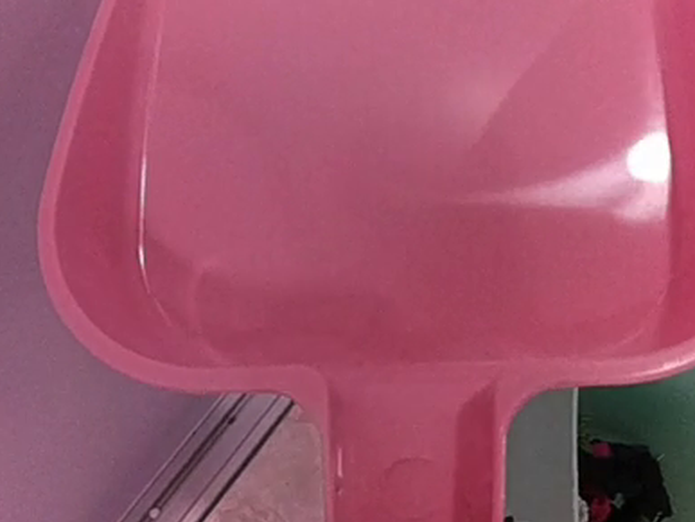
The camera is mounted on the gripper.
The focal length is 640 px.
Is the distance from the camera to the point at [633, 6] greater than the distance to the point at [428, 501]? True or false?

true

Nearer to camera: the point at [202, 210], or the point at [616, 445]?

the point at [202, 210]

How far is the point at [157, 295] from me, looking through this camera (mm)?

~134 millimetres

